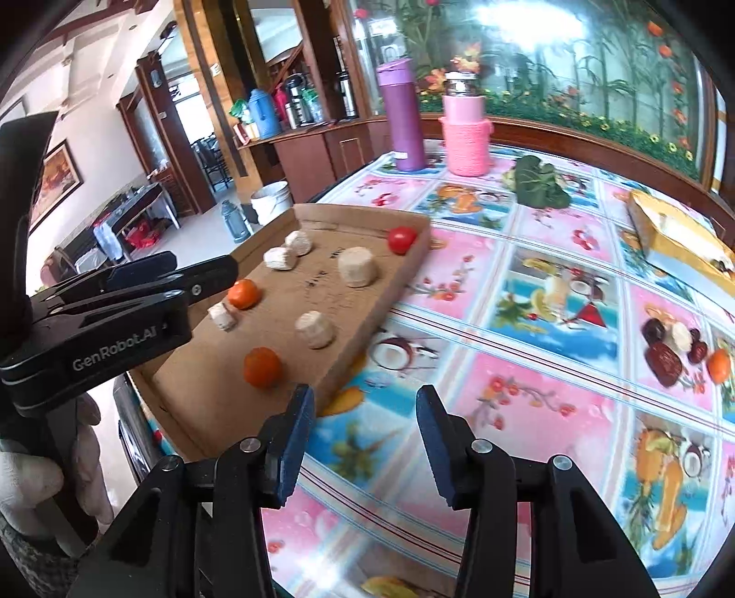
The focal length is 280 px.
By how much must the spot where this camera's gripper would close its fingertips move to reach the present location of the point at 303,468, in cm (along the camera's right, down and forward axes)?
(-4.1, 6.4, 3.7)

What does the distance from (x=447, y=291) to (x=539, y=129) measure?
3.829 feet

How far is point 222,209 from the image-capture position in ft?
6.356

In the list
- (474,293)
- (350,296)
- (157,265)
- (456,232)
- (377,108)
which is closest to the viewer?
(157,265)

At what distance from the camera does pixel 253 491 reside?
6.0 cm

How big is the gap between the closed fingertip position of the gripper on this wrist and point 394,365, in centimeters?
8.3

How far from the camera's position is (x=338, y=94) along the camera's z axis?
1.250 m

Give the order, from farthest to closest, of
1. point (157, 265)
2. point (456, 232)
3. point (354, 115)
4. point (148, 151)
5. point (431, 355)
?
point (148, 151) > point (354, 115) > point (456, 232) > point (431, 355) > point (157, 265)

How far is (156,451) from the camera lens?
0.181 metres

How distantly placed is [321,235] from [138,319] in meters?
0.305

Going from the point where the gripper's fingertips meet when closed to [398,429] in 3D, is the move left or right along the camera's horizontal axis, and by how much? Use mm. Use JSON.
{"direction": "right", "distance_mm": 22}

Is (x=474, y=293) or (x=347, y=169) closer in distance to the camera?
(x=474, y=293)

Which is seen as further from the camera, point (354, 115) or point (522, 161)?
point (354, 115)

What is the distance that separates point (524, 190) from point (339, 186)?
309 millimetres

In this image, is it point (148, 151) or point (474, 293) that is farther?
point (148, 151)

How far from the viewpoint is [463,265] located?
27.0 cm

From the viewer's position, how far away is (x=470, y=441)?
80mm

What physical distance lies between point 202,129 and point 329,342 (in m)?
4.794

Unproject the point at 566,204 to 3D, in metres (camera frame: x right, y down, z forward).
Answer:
(0.302, -0.167, 0.314)

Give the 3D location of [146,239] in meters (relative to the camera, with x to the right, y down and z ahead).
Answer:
(-2.977, -1.064, 2.924)

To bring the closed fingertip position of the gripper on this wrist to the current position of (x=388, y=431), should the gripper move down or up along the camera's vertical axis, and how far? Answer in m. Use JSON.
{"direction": "down", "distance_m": 0.038}

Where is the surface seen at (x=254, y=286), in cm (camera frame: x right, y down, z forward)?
(-11.3, -3.2, 27.6)

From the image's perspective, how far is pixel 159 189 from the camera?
265.4cm

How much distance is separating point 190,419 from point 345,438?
0.142m

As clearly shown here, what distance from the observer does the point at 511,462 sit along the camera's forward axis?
6.6 cm

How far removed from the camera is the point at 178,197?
3.057 meters

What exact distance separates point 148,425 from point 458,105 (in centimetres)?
58.7
